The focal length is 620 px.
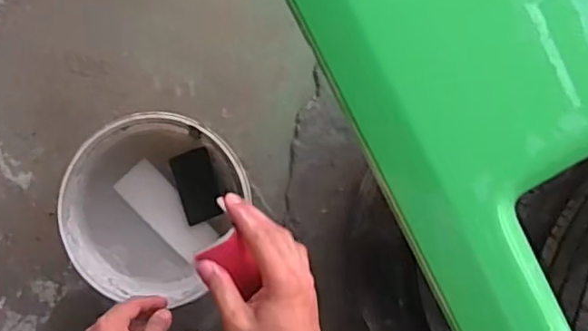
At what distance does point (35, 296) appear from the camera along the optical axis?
1187 mm

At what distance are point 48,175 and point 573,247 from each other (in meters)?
0.932

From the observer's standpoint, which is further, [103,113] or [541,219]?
[103,113]

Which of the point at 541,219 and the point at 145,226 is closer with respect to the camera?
the point at 541,219

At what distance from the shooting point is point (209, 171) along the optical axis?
1072mm

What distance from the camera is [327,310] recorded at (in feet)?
4.238

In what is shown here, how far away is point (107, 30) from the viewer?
48.27 inches

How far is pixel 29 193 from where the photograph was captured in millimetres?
1178

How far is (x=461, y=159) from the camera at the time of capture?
0.528 meters

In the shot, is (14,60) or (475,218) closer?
(475,218)

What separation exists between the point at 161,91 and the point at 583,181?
79.3cm

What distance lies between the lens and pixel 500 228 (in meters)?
0.539

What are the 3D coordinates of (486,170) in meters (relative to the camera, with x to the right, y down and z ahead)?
(0.152, 0.004, 0.527)

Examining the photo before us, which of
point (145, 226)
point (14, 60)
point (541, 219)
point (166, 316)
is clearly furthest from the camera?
point (14, 60)

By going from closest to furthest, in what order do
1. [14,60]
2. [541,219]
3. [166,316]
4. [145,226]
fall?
[166,316]
[541,219]
[145,226]
[14,60]

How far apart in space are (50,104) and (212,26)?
0.366 meters

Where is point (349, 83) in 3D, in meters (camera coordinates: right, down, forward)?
(0.044, -0.068, 0.531)

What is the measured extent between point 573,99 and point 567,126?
23 mm

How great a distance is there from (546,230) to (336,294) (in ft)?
2.028

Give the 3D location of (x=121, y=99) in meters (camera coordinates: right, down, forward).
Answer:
(-0.355, -0.136, 1.228)

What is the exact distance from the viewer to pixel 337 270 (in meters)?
1.283

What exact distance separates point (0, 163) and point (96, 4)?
378 mm

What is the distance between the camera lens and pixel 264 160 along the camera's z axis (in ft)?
4.154
